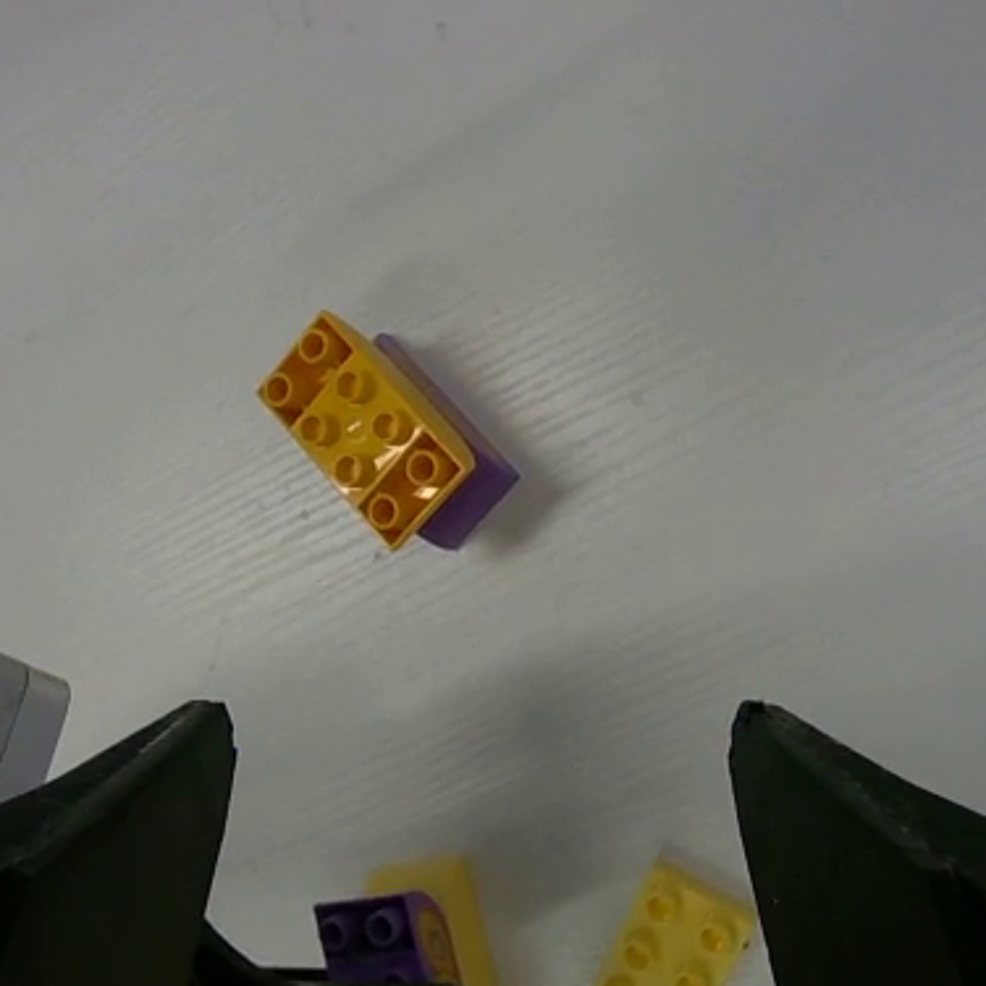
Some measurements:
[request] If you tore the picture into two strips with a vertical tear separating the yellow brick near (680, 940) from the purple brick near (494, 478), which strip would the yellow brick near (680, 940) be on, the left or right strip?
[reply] right
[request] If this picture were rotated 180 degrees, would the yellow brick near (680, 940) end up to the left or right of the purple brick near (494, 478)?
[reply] left
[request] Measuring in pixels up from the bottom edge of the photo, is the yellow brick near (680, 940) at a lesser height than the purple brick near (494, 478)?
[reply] yes
